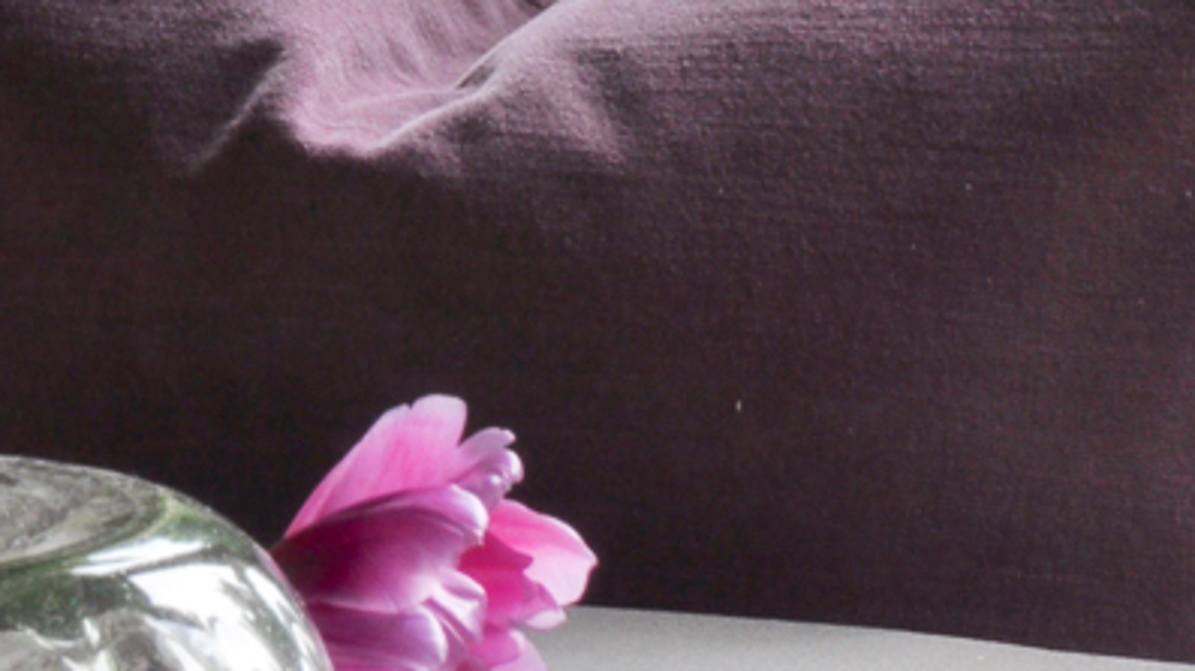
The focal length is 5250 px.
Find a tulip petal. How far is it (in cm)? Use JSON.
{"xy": [392, 458], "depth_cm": 85.5}
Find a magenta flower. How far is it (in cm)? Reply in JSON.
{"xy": [437, 648], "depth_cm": 84.6}
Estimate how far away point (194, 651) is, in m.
0.760
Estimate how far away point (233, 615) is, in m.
0.770
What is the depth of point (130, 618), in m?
0.753
